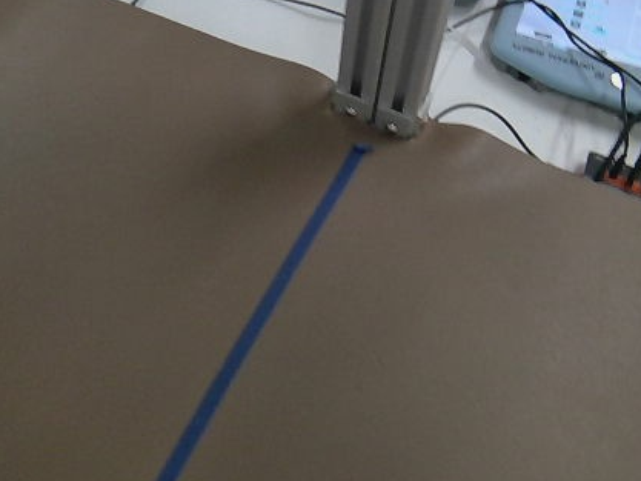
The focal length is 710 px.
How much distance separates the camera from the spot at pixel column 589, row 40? 685 mm, roughly.
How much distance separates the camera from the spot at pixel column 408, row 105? 488 mm, roughly.
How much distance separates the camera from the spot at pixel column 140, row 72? 538 mm, roughly.
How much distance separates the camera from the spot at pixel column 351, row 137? 512 mm, roughly.
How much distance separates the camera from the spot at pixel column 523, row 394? 420 mm, roughly.
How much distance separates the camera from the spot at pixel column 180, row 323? 435 mm, roughly.
